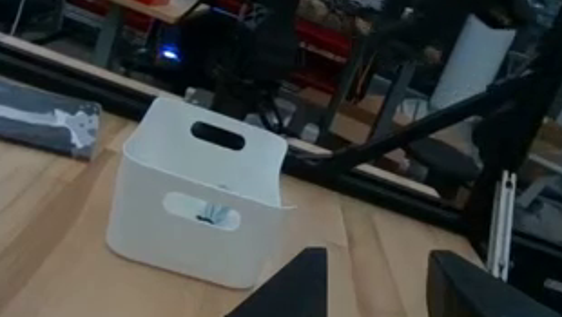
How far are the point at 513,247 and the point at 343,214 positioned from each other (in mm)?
264

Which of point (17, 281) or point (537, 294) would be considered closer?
point (17, 281)

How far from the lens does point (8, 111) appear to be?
0.62m

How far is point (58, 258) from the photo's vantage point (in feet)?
1.41

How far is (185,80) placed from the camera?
2343mm

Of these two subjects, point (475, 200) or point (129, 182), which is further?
point (475, 200)

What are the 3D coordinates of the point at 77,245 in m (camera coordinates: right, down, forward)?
(-0.152, 0.066, 0.454)

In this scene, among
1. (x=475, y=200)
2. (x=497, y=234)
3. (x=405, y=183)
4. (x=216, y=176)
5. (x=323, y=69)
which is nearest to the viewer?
(x=216, y=176)

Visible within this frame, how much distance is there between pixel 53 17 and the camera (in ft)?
8.89

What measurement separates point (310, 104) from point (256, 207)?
9.891ft

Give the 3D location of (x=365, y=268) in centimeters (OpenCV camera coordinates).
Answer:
(8.7, 11.3, 59.0)

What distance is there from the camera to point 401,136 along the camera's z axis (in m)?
0.77

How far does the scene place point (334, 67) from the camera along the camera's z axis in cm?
349.2

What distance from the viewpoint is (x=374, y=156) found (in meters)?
0.78

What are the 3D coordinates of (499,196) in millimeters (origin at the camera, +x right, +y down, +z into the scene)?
(290, 50, 756)

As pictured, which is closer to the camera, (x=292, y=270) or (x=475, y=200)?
(x=292, y=270)

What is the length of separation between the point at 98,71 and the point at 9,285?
512 mm

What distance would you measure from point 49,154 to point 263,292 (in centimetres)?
54.0

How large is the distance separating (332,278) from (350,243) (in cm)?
9.5

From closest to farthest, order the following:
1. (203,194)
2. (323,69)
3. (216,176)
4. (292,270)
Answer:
(292,270), (203,194), (216,176), (323,69)

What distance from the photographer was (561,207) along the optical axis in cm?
319.7

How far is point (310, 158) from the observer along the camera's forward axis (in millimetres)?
790

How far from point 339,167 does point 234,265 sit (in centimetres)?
35.2
